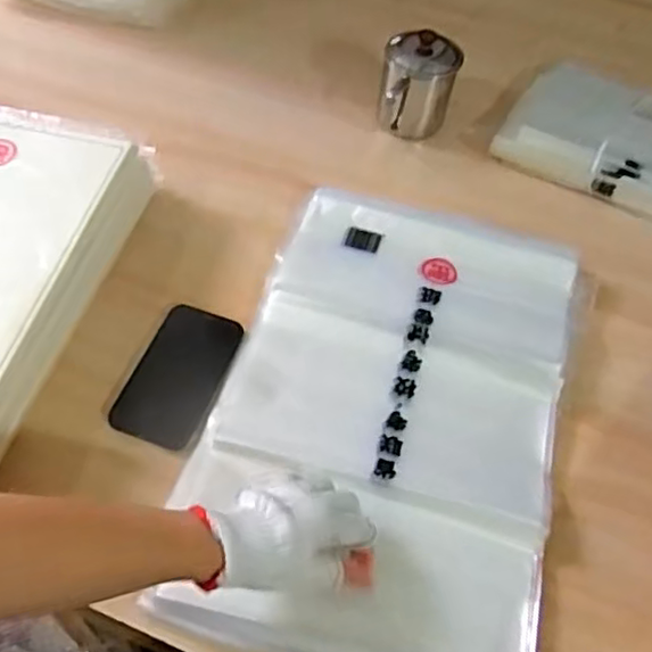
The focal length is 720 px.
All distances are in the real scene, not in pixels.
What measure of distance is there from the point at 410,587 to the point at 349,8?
81.6 centimetres

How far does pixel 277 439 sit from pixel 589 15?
2.703 feet

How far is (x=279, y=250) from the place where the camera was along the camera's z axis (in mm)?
772

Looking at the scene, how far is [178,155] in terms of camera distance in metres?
0.85

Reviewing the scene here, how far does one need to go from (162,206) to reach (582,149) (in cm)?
48.0

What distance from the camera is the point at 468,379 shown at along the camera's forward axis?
68.6cm

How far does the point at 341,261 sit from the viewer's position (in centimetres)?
77.2

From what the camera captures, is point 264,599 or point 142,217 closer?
point 264,599

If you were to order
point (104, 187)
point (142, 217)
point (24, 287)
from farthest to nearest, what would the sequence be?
point (142, 217) → point (104, 187) → point (24, 287)

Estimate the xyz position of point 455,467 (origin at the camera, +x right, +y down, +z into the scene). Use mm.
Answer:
(112, 124, 627)

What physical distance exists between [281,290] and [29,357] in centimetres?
25.5

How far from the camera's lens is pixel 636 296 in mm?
791

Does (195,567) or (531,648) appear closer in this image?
(195,567)

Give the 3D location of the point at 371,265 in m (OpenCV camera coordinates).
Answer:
(0.046, -0.062, 0.768)

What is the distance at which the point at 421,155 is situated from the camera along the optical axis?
0.90 m

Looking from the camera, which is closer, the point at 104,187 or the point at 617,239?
the point at 104,187

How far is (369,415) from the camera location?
650 millimetres

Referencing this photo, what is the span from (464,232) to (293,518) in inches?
16.21

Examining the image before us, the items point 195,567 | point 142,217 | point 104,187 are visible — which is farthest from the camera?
point 142,217

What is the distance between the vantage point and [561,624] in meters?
0.57

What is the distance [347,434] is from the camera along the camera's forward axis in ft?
2.08

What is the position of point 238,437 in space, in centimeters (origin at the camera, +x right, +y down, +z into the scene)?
(-7.8, 9.9, 62.7)

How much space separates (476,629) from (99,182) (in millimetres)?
528
